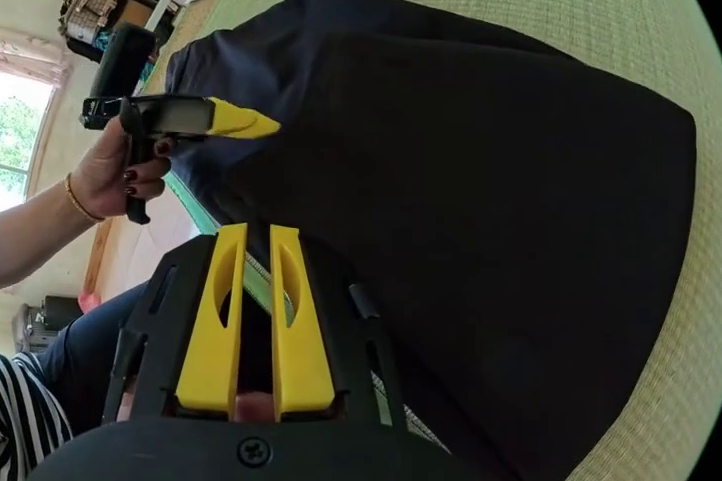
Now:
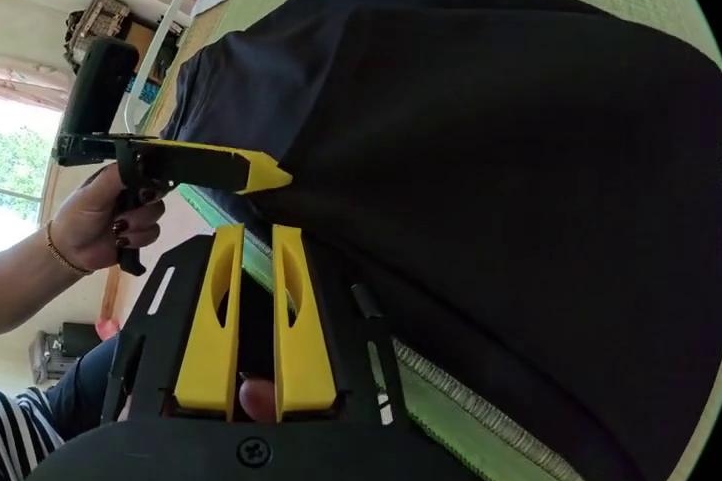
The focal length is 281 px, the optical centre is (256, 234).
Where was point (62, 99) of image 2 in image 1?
[53, 72]
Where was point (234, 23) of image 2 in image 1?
[224, 18]
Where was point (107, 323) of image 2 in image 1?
[90, 296]
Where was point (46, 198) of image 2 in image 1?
[34, 169]
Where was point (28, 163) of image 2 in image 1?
[15, 133]
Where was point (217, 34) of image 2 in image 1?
[207, 27]
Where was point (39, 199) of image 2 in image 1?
[26, 171]
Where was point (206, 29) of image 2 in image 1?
[199, 18]
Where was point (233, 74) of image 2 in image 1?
[217, 72]
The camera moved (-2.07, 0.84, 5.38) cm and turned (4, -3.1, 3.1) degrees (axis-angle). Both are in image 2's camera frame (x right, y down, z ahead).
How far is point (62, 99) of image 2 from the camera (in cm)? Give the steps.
Same point in image 1: (53, 72)
Lens distortion: too large to triangulate
Depth ≈ 231.8 cm
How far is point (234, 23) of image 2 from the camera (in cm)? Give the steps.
Same point in image 1: (224, 18)
Lens distortion: too large to triangulate
Depth ≈ 52.5 cm
